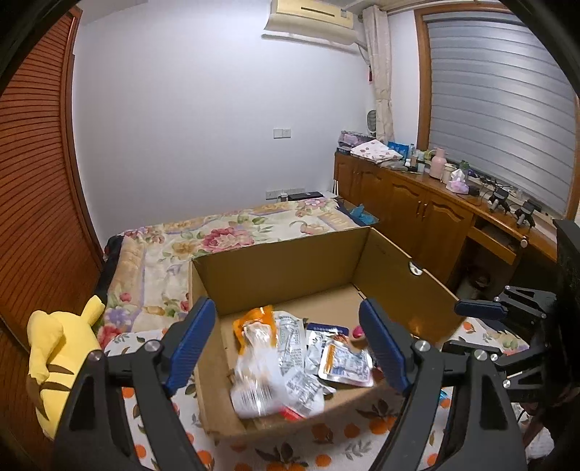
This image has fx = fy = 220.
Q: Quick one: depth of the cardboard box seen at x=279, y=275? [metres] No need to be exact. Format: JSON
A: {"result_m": 0.4}
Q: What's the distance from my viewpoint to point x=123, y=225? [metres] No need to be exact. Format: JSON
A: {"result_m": 1.7}
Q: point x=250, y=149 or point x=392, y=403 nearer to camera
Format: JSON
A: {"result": "point x=392, y=403"}
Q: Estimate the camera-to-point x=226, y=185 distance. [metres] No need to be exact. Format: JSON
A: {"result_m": 1.9}
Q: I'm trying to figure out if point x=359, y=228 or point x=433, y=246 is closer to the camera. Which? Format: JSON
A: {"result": "point x=359, y=228"}
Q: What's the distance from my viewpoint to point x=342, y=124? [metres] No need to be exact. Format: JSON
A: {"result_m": 2.0}
